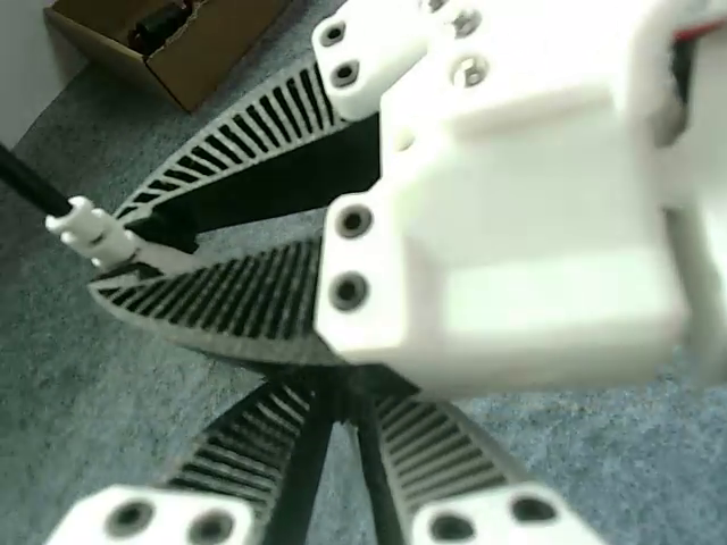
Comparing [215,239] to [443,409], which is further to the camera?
[215,239]

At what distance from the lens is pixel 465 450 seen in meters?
0.083

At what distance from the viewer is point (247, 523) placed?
7.1cm

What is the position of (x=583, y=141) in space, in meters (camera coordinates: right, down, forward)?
(0.027, -0.016, 0.062)

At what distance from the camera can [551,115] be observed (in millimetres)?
62

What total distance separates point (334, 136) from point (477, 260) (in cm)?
4.0

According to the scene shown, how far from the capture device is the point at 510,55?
6.5cm

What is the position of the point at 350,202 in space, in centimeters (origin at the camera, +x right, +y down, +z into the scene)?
(-0.2, -1.0, 7.5)

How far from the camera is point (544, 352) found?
2.60 inches

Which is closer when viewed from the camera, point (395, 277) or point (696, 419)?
point (395, 277)

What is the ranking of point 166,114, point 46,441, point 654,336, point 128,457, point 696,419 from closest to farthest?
point 654,336
point 696,419
point 128,457
point 46,441
point 166,114

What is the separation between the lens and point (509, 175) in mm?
65

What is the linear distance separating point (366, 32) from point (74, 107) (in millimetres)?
416

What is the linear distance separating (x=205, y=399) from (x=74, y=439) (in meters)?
0.081

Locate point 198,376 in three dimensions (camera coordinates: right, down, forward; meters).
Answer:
(-0.088, 0.056, 0.273)

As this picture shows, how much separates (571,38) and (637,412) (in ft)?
0.602

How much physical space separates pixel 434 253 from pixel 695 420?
18.1 cm

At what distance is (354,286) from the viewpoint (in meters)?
0.072

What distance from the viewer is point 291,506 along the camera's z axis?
84 millimetres

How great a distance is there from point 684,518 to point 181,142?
0.351 meters

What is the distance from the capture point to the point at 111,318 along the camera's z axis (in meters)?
0.311

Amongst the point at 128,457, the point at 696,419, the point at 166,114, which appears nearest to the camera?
the point at 696,419

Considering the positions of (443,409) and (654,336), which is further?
(443,409)
